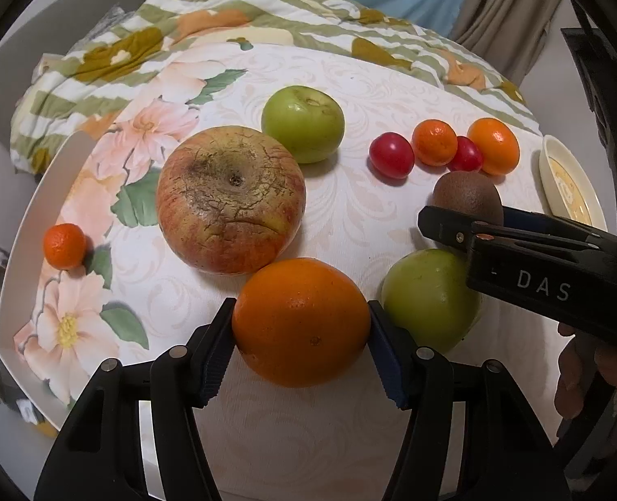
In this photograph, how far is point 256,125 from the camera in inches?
6.84

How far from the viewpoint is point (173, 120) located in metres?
0.171

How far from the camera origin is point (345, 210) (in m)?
0.156

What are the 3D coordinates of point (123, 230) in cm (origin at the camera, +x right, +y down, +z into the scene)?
(-12.6, -1.2, 13.7)

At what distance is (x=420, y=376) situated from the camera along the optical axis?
2.64 inches

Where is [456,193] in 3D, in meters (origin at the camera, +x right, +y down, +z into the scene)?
(0.092, -0.034, 0.133)

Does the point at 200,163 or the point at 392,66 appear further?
the point at 392,66

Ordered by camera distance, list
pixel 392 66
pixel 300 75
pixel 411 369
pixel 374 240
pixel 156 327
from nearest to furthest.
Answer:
pixel 411 369, pixel 156 327, pixel 374 240, pixel 300 75, pixel 392 66

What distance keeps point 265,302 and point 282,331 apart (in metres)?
0.012

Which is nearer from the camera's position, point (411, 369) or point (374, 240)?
point (411, 369)

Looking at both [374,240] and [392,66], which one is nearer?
[374,240]

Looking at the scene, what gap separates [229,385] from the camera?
117 millimetres

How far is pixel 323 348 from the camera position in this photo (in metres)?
0.086

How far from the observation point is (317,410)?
116 mm

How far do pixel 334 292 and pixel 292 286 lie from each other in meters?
0.016

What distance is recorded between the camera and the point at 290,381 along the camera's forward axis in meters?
0.088

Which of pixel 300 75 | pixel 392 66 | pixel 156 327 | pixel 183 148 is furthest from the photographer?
pixel 392 66

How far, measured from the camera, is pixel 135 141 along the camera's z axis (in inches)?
6.33

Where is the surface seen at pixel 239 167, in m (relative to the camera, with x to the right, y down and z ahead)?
(-0.028, -0.034, 0.095)

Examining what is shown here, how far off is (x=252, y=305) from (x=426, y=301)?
0.073 m

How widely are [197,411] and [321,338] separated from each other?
91 mm

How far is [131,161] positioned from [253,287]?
0.520 feet

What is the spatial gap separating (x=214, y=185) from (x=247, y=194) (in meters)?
0.013
